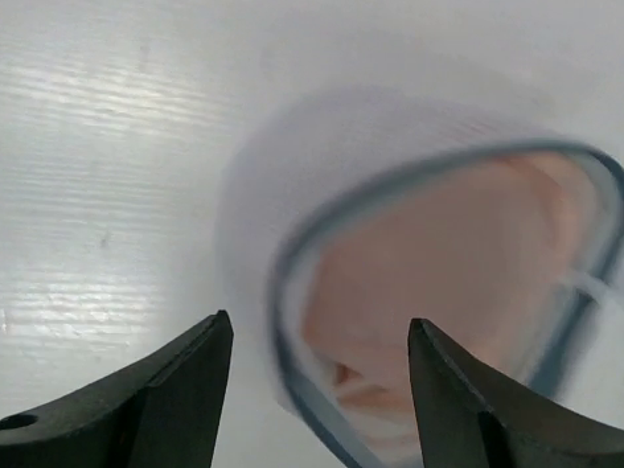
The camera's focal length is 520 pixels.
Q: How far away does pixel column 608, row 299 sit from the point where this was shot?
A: 363 mm.
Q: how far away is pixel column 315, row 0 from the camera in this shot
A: 297 mm.
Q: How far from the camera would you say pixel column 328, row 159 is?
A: 312 mm.
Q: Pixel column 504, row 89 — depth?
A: 326 mm.
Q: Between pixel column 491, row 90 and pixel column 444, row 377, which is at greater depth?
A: Pixel column 491, row 90.
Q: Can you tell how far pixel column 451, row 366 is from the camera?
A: 100 mm.
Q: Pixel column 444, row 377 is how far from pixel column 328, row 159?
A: 224 mm.
